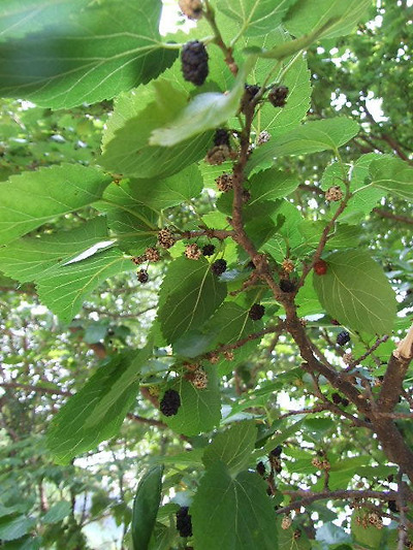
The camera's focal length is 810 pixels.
**What's the dark purple mulberry near (194, 62)'s width? No need to be exact.**
About 1 centimeter

**length the dark purple mulberry near (194, 62) please
No need to be exact.**
About 2 centimeters

**How far does the dark purple mulberry near (194, 62) lie from the point of view of this shot? No need to be exact.**
About 38 centimeters

